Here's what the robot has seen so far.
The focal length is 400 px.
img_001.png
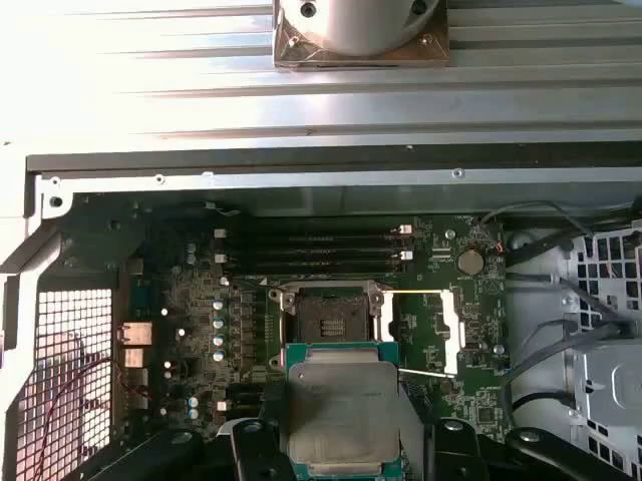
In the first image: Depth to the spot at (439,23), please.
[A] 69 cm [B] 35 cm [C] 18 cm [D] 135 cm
[B] 35 cm

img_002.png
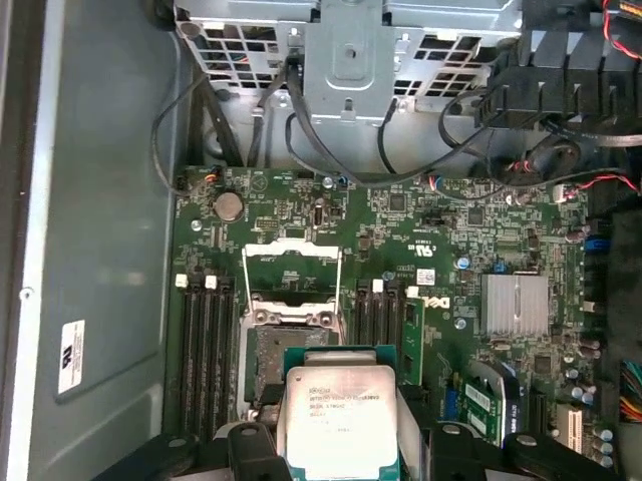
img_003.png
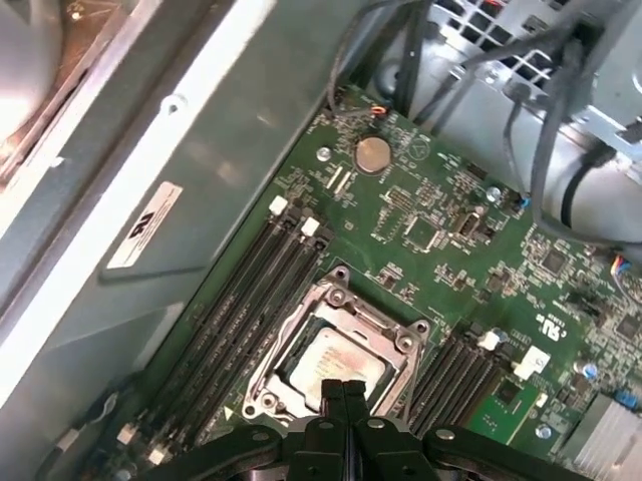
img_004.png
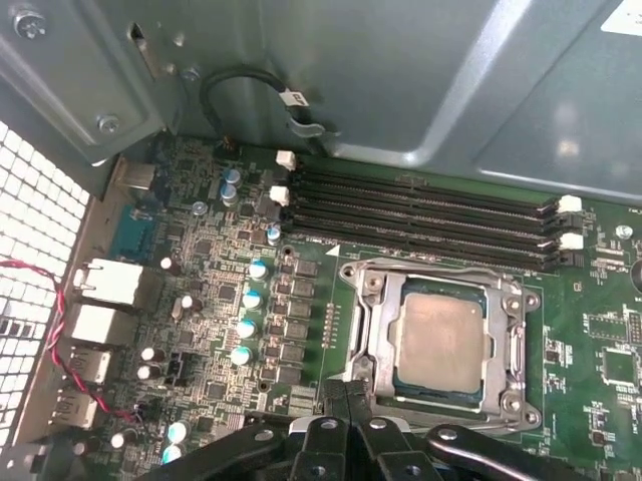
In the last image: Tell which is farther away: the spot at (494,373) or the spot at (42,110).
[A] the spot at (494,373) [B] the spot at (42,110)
[A] the spot at (494,373)

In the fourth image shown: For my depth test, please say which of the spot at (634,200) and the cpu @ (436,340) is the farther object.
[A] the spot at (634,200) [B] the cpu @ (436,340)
[A] the spot at (634,200)

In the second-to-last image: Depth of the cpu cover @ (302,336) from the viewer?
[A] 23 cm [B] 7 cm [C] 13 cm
[A] 23 cm

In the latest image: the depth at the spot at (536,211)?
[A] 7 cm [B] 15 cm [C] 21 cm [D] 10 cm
[C] 21 cm

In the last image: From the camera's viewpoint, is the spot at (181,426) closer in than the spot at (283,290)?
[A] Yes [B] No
[A] Yes

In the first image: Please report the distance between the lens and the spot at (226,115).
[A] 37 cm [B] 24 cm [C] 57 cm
[A] 37 cm

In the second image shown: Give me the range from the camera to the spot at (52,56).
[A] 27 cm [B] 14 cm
[B] 14 cm

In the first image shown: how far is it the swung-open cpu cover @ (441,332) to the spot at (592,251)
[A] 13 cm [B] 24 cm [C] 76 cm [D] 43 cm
[A] 13 cm

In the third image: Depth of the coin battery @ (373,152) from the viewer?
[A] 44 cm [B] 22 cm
[B] 22 cm

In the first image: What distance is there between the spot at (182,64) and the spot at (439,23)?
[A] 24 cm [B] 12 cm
[A] 24 cm

